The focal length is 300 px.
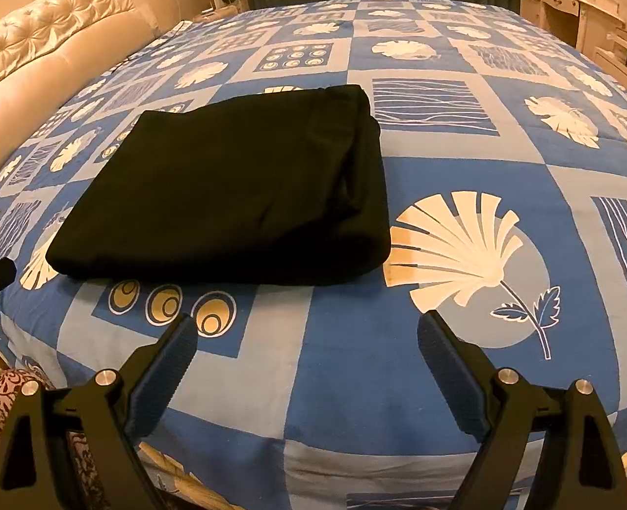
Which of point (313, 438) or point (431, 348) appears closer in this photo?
point (431, 348)

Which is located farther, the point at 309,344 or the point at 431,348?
the point at 309,344

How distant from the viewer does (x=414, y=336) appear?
169 mm

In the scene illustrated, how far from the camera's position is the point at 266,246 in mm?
173

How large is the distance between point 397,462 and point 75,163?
24.75 inches

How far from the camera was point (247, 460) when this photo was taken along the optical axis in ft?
0.46

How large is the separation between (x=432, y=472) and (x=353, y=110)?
0.25 metres

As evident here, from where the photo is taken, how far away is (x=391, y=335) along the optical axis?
0.566ft

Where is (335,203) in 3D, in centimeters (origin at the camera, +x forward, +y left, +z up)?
(17.2, -1.3, 3.0)

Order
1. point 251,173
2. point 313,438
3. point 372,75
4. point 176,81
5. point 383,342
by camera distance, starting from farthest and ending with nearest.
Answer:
point 176,81, point 372,75, point 251,173, point 383,342, point 313,438

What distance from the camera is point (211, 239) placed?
179mm

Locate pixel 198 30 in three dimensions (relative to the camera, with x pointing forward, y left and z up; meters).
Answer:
(1.094, 0.560, 1.084)

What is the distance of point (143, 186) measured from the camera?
229 millimetres

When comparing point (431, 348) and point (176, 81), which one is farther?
point (176, 81)

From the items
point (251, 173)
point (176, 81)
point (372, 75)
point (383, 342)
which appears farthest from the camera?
point (176, 81)

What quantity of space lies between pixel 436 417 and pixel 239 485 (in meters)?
0.12

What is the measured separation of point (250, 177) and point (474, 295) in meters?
0.17

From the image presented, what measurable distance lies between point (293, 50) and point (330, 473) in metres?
0.69

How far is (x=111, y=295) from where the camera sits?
21.7 centimetres

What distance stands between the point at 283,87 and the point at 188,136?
0.738 ft

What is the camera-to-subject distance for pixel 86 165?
396 millimetres

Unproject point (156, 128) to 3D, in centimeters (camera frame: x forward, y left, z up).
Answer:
(29.1, 18.0, 14.2)

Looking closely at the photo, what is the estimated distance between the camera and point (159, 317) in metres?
0.20
